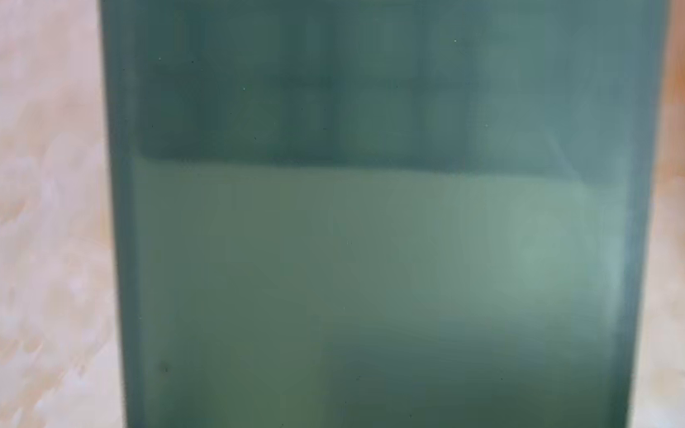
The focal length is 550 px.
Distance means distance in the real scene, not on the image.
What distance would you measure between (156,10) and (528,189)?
5.1cm

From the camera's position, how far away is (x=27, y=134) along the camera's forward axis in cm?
32.4

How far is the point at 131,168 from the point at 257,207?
1.7 centimetres

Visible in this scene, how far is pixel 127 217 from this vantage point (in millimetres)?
75

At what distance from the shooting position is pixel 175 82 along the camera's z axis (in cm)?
7.0

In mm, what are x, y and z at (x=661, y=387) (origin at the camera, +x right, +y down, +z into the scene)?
(114, 57, 202)

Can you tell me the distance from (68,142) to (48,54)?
53 millimetres

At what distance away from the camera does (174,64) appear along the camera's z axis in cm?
6.9

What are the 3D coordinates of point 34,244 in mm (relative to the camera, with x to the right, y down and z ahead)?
(-169, 14, 318)

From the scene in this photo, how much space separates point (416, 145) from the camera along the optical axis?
2.73 inches

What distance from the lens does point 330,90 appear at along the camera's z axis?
2.70 inches

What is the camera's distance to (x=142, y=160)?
7.3cm

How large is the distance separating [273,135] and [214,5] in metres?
0.017

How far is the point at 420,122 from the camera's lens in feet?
0.225

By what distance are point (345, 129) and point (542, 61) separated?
0.082ft

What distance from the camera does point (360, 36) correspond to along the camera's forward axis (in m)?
0.067

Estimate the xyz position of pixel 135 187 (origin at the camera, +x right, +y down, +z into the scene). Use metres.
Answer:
(-0.027, -0.004, 0.074)
